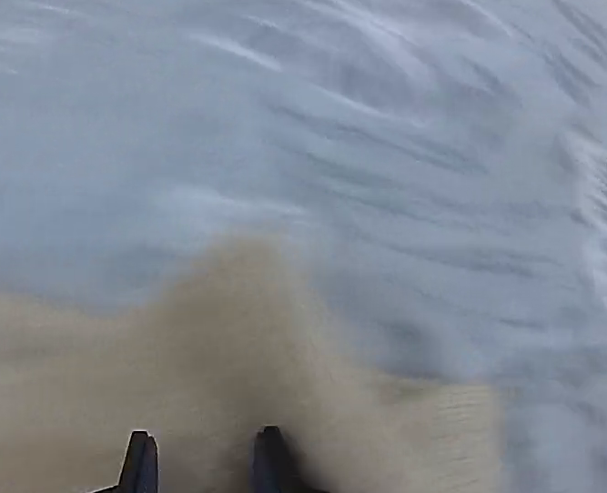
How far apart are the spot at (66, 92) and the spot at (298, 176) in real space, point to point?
12.7 cm
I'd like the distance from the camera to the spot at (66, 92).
24.8 cm
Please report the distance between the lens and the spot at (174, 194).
20.6 cm
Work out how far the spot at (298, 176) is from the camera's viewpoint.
20.7 cm
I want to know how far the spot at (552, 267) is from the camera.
18.2 cm
